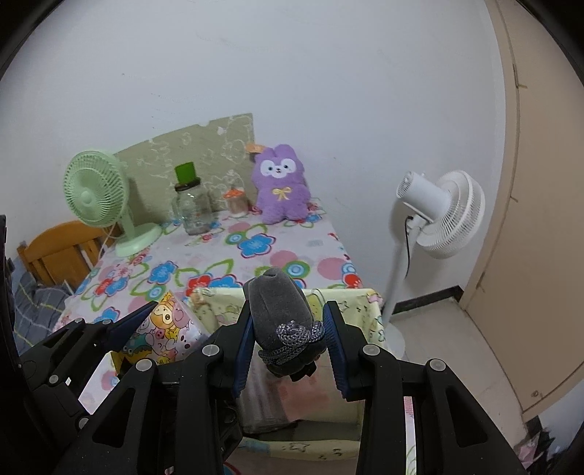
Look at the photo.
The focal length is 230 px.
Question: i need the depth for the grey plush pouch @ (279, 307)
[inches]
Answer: 4.2 in

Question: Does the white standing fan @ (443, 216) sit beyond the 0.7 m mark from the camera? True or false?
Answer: false

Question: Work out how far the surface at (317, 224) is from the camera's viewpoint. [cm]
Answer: 53.4 cm

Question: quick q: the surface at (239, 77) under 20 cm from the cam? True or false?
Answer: false

